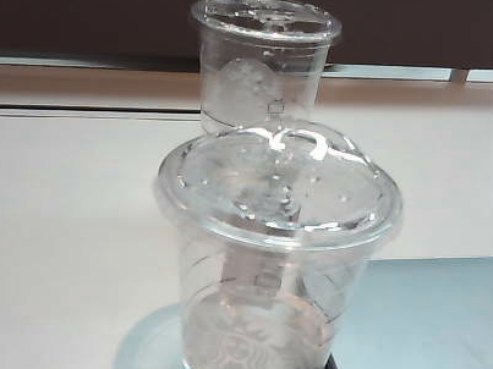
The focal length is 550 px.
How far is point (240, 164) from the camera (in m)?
0.21
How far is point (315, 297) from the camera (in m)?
0.20
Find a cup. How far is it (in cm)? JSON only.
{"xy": [264, 44], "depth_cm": 31.9}
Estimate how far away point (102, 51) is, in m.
0.66
